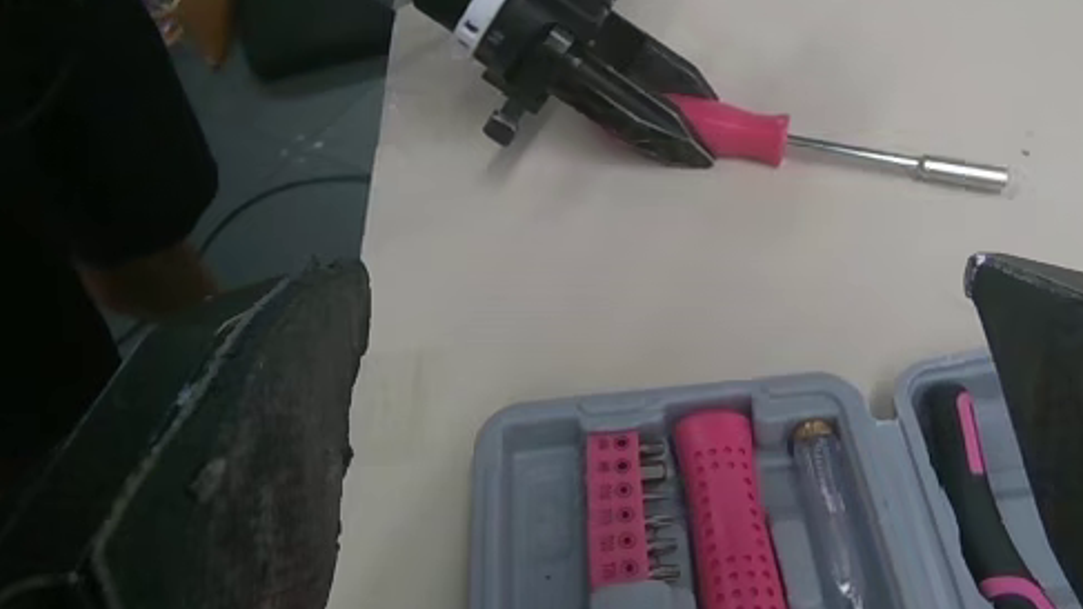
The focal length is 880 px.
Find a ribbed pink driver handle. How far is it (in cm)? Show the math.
Position in the image: (730, 554)
Opposite edges: (696, 579), (778, 567)
Span in pixels = sqrt((778 - 696)**2 + (579 - 567)**2) = 83 px
Physical span ~ 2.2 cm
Depth = focal length * physical span / span in pixels = 880 * 2.2 / 83 = 23.3 cm
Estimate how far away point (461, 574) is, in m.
0.256
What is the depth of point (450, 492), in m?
0.274
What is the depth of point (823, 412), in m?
0.272
